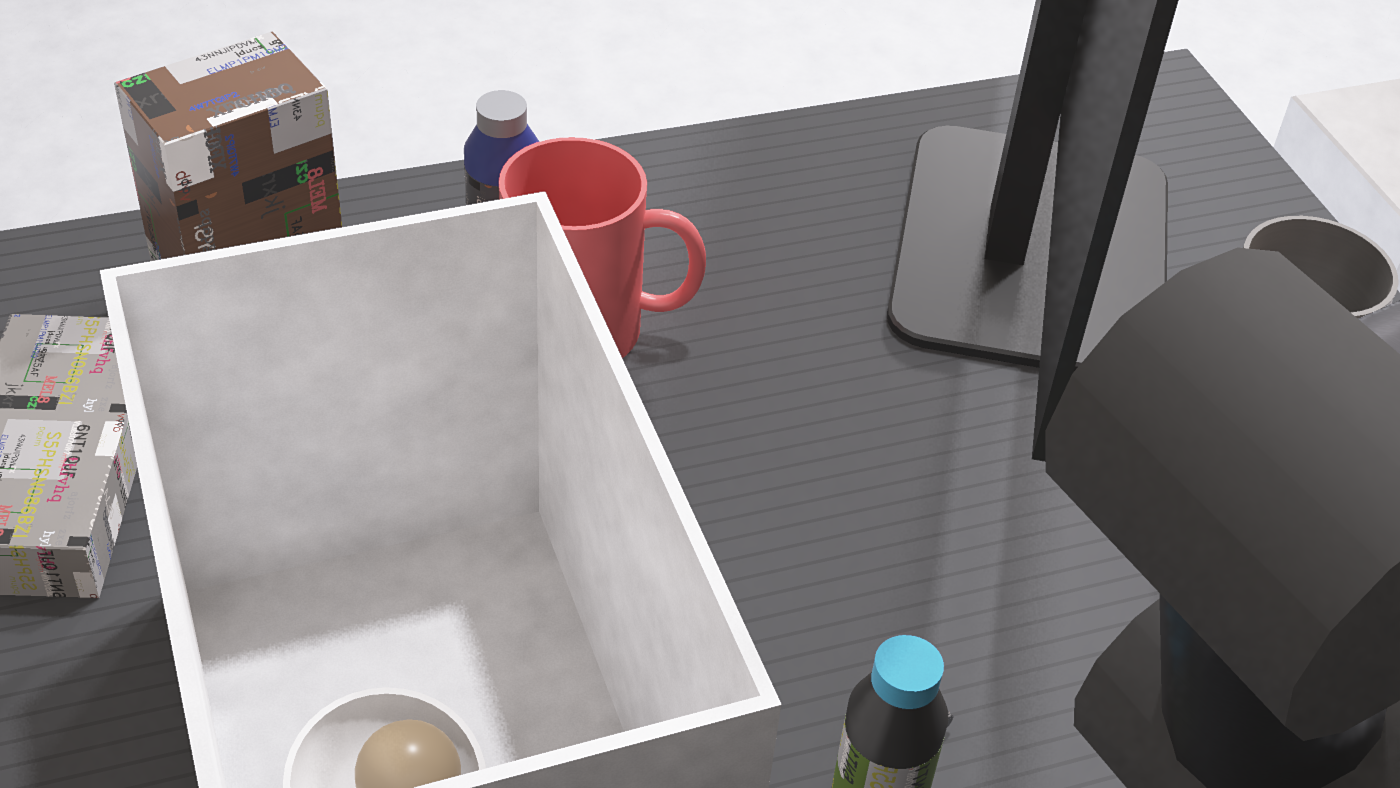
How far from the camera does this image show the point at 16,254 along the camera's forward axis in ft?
3.67

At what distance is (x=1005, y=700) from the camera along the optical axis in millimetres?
925

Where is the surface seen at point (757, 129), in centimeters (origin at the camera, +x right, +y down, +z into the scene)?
(4.0, -18.2, 125.1)

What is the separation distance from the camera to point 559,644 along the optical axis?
0.93 meters

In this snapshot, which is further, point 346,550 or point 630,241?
point 630,241

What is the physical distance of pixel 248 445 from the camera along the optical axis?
88.4cm

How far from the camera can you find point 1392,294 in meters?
1.02

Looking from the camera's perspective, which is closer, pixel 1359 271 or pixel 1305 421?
pixel 1305 421

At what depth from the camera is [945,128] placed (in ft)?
4.09

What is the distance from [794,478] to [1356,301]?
35.5 centimetres

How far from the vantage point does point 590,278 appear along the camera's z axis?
3.357ft

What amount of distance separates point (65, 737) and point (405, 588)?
0.591 ft

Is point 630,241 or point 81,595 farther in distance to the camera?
point 630,241

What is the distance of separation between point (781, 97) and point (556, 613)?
6.490ft

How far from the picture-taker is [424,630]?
3.057 ft

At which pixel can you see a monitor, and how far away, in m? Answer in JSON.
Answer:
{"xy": [990, 230], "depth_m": 1.136}

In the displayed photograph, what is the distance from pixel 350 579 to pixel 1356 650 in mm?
574

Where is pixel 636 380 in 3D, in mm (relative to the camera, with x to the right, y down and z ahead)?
(-37, -8, 1072)
